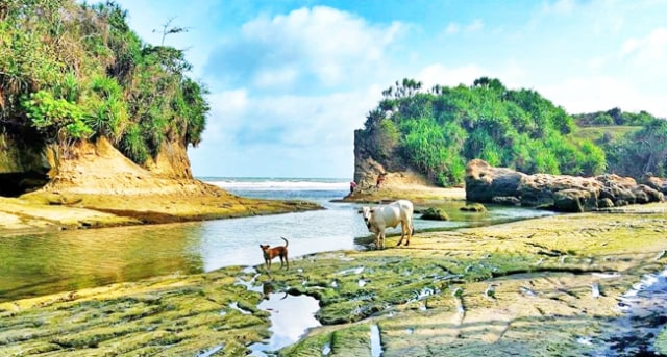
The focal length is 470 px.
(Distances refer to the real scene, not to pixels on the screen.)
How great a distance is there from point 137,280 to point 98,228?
13.7 m

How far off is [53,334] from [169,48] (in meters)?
41.4

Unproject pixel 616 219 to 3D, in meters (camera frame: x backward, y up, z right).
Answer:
(-24.62, -2.12, 14.79)

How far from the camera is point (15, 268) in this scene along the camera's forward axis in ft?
43.3

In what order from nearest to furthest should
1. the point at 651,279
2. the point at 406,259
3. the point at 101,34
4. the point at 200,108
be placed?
the point at 651,279 → the point at 406,259 → the point at 101,34 → the point at 200,108

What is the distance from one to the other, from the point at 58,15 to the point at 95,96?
232 inches

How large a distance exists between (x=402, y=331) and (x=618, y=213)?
91.2 ft

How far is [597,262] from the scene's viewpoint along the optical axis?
461 inches

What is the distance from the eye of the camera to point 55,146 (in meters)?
28.9

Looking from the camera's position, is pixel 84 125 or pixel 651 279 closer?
pixel 651 279

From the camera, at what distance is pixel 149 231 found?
883 inches

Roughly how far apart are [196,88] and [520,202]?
33167 mm

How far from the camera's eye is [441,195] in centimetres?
5894

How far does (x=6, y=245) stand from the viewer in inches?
693

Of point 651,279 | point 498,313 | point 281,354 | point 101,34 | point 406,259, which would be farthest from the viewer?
point 101,34

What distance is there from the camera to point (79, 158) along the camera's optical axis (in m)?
30.8

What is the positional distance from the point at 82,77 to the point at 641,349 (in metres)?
35.4

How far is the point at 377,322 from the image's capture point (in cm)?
733

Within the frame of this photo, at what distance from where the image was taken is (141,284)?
1066cm

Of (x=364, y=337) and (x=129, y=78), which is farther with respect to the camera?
(x=129, y=78)

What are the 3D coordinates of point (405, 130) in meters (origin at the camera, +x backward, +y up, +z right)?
(-73.38, 7.47, 11.28)

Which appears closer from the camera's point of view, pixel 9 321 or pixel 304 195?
pixel 9 321

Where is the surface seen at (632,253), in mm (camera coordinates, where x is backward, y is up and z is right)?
(-12797, -2038, 8110)
